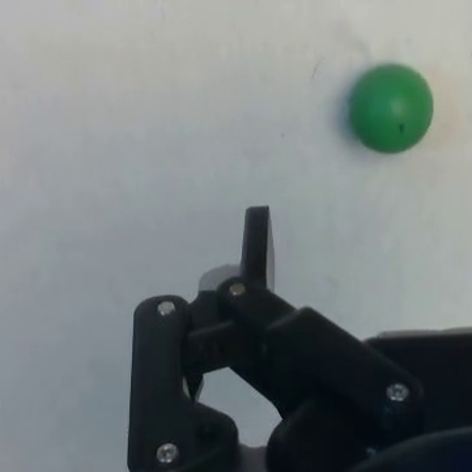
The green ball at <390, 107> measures 0.04 metres across.
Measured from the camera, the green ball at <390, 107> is 0.39 metres away.
